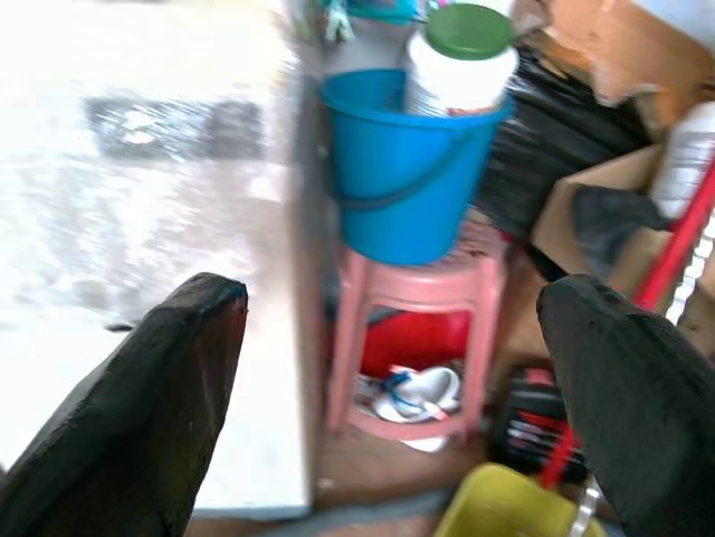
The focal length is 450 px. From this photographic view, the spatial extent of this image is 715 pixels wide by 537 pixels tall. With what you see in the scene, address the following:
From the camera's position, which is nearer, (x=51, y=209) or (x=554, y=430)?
(x=51, y=209)

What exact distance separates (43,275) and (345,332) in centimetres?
46.4

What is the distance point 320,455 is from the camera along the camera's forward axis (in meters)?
0.833

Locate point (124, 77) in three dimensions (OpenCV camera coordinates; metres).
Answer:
(-0.179, -0.141, 0.345)

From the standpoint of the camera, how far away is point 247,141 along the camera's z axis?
14.80 inches

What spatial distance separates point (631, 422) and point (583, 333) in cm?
1.8

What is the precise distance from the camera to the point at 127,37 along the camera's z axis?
334 millimetres

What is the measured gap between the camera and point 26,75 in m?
0.340

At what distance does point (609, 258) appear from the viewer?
1.954 ft

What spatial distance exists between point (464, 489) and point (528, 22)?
755 millimetres

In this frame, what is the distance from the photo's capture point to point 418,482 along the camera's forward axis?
0.845 metres

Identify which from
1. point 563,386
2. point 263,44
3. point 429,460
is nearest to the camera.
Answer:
point 563,386

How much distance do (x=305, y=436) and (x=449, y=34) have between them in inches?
22.39

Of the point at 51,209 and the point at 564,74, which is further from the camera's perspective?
the point at 564,74

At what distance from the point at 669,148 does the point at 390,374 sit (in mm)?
588

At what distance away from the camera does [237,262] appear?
0.418 metres

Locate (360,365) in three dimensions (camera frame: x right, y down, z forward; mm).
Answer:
(6, 197, 866)

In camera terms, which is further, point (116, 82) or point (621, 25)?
point (621, 25)

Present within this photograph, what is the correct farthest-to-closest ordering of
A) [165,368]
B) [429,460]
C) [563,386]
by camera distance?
[429,460], [563,386], [165,368]

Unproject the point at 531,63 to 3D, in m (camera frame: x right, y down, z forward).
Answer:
(0.266, -0.303, 0.685)

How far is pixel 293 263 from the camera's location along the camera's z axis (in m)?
0.454

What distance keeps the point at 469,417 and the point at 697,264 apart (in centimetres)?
48.4

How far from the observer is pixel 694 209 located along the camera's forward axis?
457 millimetres
